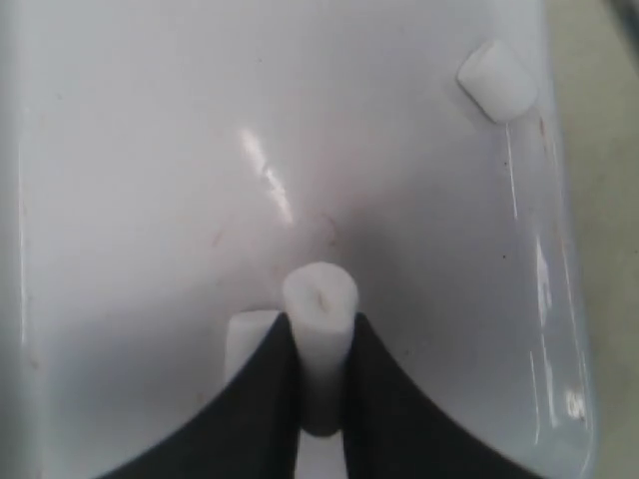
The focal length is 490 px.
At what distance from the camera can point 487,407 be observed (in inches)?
6.63

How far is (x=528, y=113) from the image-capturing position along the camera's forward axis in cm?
18.8

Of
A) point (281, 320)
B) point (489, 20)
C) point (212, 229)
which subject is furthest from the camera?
point (489, 20)

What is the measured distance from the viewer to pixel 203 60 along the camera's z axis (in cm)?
14.3

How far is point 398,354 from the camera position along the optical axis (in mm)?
158

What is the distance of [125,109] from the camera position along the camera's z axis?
0.436 ft

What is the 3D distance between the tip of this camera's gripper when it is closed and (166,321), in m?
0.04

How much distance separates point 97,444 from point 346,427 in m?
0.07

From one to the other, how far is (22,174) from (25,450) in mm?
65

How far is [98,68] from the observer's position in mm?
131

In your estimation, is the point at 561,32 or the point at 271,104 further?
the point at 561,32

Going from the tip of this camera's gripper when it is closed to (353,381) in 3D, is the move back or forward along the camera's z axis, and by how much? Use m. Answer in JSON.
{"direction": "back", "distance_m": 0.030}

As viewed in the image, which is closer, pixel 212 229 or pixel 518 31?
pixel 212 229

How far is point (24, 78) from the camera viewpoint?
12.3cm

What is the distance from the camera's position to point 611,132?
0.21 meters

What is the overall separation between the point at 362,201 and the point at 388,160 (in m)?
0.02

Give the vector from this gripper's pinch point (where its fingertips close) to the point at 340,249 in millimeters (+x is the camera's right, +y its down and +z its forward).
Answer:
(6, -21, 34)

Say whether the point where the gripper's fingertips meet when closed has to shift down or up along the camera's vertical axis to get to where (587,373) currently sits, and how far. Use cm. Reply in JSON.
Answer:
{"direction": "down", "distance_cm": 2.5}

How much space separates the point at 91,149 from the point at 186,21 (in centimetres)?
4.6

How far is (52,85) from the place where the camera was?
0.415ft

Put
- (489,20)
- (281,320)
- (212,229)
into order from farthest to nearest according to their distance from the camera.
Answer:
1. (489,20)
2. (212,229)
3. (281,320)

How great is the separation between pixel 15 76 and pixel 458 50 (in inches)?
5.57

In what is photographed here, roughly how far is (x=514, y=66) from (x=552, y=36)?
0.03m

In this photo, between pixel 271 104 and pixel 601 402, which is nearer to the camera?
pixel 271 104

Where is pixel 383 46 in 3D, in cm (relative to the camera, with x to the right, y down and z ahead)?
(2.2, -5.8, 16.9)

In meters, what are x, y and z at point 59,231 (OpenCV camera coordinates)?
(-0.064, 0.004, 0.123)

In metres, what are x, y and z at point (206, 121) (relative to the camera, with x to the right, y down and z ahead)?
(-0.032, -0.027, 0.141)
